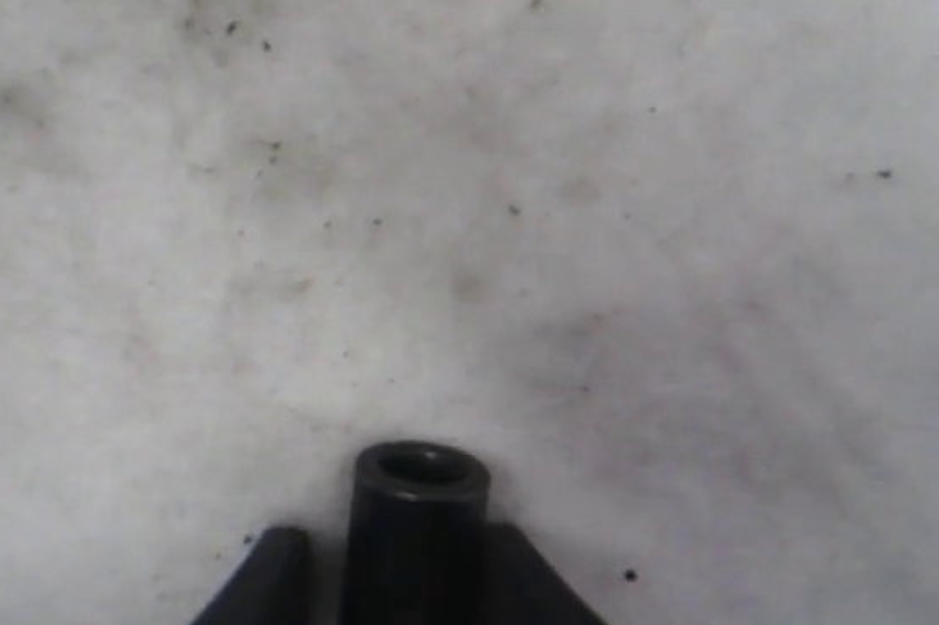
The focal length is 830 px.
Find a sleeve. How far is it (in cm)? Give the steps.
Pixel: (411, 598)
Endpoints: (343, 579), (481, 595)
Apparent span = sqrt((481 - 343)**2 + (595 - 579)**2) = 139 px
Actual span ~ 1.8 cm
Distance = focal length * actual span / apparent span = 830 * 1.8 / 139 = 10.7 cm
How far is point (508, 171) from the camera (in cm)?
10.7
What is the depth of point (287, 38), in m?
0.103
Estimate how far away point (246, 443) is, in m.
0.117
